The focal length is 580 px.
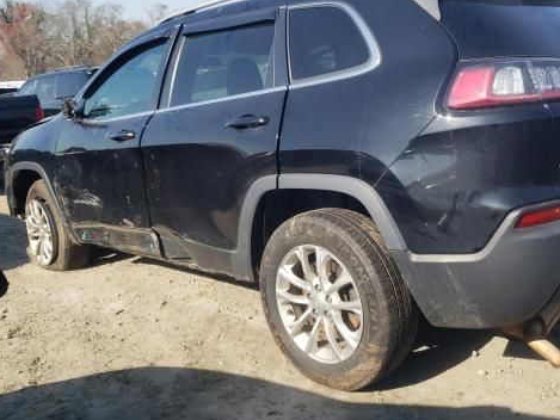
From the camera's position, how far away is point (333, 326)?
9.11ft

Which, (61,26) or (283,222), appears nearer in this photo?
(283,222)

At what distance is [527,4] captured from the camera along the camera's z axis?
2645 mm

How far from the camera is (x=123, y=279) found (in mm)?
4726

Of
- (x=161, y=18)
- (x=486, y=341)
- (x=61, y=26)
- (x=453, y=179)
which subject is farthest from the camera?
(x=61, y=26)

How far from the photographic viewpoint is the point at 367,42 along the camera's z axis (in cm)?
260

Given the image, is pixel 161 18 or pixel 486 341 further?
pixel 161 18

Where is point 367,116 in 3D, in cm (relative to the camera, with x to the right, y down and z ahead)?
(37, -40, 248)

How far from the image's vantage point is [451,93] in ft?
7.38

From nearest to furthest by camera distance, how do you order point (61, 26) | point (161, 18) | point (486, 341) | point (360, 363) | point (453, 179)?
1. point (453, 179)
2. point (360, 363)
3. point (486, 341)
4. point (161, 18)
5. point (61, 26)

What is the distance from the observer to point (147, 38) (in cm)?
392

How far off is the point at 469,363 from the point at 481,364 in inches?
2.3

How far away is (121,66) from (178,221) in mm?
1393

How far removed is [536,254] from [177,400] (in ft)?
5.92

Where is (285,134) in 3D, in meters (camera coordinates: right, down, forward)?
(0.03, -0.37, 2.80)

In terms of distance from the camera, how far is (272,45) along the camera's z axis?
120 inches

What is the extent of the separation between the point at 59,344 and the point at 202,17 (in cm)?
220

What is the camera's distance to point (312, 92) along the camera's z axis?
9.02 feet

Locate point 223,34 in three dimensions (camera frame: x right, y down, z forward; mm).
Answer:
(-327, -1030, 3396)

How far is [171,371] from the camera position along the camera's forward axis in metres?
3.20

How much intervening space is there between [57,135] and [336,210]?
9.08ft

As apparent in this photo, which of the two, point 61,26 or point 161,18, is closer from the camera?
point 161,18

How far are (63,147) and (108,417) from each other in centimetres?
234
